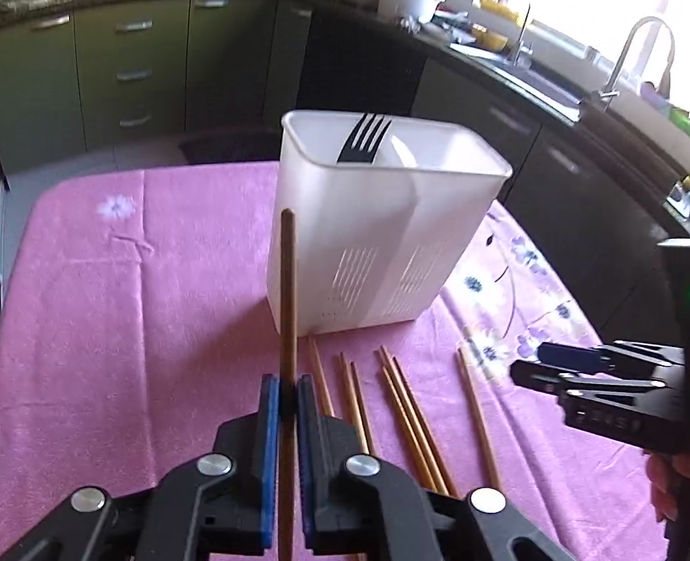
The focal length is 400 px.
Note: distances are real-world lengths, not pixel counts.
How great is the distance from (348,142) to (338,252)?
2.89 inches

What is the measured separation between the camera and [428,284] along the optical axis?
308 mm

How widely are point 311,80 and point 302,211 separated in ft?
4.837

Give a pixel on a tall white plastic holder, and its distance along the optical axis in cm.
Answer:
[374,227], 23.6 cm

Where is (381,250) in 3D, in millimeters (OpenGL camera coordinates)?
(23, 19, -255)

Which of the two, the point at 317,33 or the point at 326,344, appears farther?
the point at 317,33

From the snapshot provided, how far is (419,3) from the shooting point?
112.6 centimetres

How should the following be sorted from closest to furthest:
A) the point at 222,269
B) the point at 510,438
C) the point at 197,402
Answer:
the point at 197,402 → the point at 510,438 → the point at 222,269

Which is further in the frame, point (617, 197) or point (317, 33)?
point (317, 33)

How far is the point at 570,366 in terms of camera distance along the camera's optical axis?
260 mm

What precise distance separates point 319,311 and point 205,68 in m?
1.644

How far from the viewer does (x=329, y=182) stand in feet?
0.649

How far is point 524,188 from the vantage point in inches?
36.21

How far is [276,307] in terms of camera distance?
0.293 metres

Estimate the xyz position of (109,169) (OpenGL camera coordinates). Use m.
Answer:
(-1.010, 0.500, -1.490)

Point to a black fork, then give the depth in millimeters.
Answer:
(364,139), 255 millimeters

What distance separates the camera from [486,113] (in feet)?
3.051

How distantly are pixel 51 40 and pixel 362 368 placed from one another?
1.594 m

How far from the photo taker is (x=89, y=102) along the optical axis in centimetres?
127.8
